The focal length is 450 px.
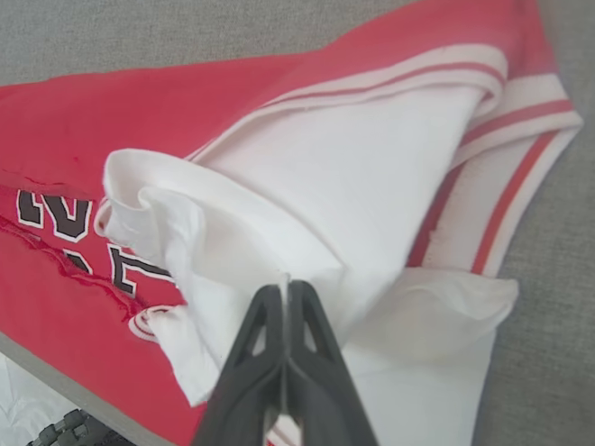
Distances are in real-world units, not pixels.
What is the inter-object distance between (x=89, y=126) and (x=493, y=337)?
0.20 metres

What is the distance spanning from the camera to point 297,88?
0.14 m

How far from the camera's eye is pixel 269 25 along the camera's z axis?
17.7cm

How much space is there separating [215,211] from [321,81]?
0.05m

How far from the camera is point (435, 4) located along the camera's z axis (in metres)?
0.13

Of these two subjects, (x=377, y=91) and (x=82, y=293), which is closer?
(x=377, y=91)

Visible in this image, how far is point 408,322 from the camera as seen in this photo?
121mm

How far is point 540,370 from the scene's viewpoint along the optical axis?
0.12 m

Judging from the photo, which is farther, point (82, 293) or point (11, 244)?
point (11, 244)

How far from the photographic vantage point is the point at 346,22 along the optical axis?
0.524ft

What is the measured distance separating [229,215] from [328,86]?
0.155 ft

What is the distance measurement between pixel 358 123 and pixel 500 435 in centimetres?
9.4

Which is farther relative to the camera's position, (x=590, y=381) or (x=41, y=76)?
(x=41, y=76)

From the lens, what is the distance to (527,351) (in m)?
0.12

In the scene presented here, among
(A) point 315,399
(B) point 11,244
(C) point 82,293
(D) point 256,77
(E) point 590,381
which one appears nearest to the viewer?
(A) point 315,399

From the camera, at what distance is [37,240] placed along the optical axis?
247 mm

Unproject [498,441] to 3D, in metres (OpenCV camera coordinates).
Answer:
(0.054, 0.059, 0.118)

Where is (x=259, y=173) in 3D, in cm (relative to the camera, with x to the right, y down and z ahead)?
(-1.2, -1.5, 13.6)

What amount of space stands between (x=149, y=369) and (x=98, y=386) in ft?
0.15

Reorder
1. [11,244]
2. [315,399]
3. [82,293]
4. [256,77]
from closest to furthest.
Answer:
[315,399], [256,77], [82,293], [11,244]

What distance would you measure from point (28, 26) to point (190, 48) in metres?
0.16

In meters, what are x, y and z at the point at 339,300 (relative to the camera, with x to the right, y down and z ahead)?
(0.010, 0.019, 0.110)

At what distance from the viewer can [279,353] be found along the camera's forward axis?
0.255 ft
